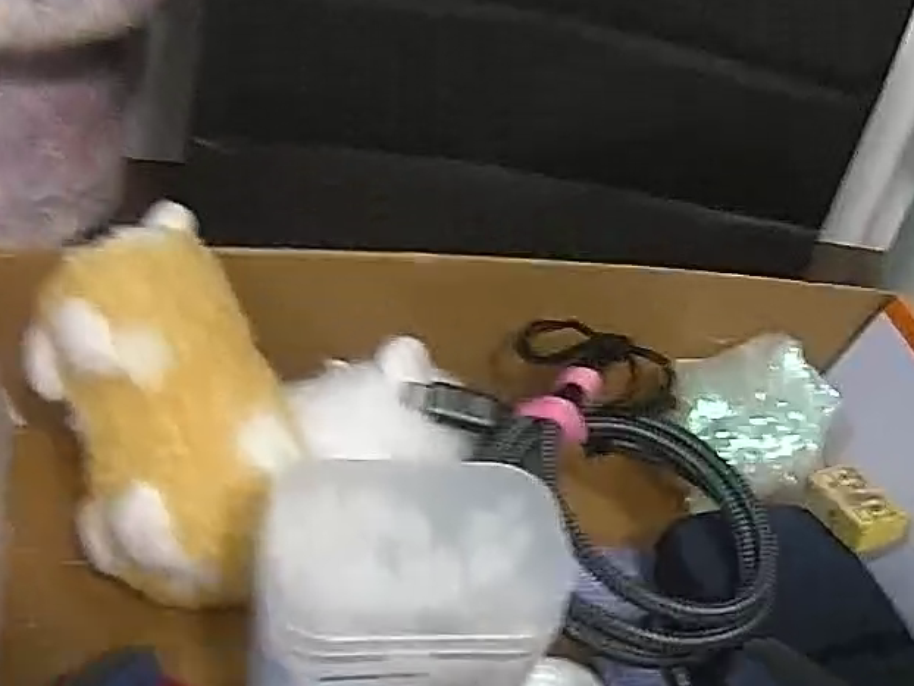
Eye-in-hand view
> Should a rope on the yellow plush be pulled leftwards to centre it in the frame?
no
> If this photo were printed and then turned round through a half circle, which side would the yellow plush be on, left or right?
right
